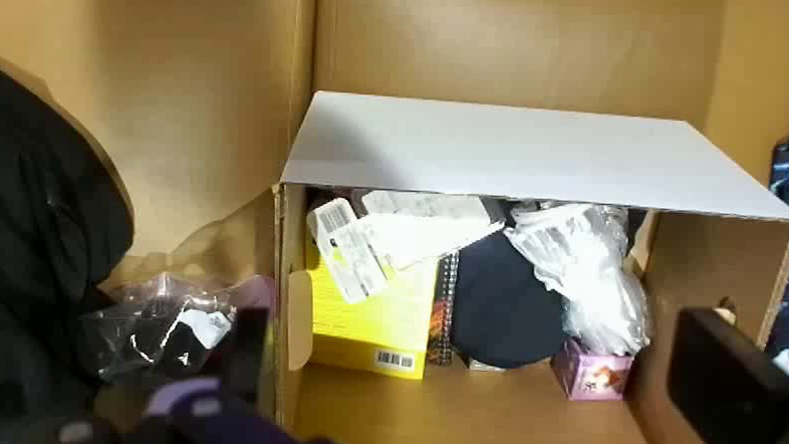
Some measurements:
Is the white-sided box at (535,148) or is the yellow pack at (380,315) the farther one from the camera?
yellow pack
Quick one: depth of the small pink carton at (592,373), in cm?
81.2
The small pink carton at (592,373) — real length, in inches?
3.2
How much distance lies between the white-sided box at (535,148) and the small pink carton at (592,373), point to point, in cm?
29.3
